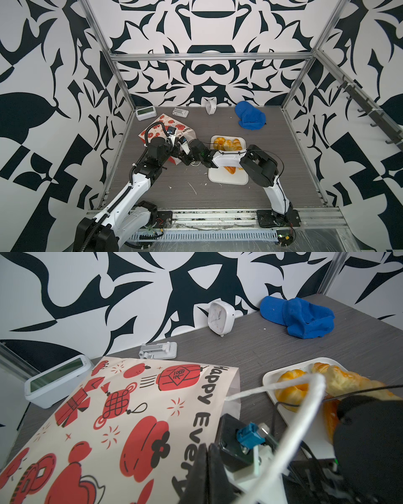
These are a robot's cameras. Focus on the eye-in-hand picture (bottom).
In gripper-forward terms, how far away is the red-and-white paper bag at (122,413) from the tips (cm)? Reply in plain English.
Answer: The approach depth from the fingertips to the red-and-white paper bag at (122,413) is about 6.7 centimetres.
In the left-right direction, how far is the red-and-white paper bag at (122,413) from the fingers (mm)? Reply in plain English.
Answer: The left-right offset of the red-and-white paper bag at (122,413) with respect to the end effector is 98 millimetres to the left.
